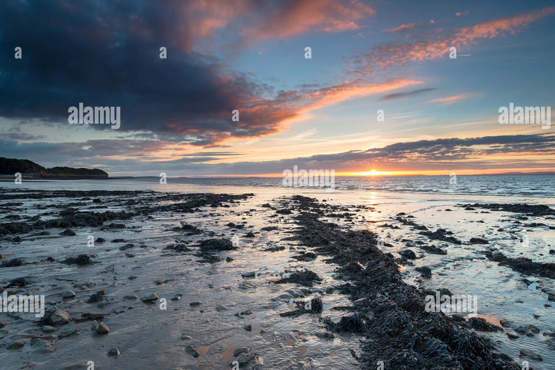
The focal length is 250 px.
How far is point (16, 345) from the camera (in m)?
4.91
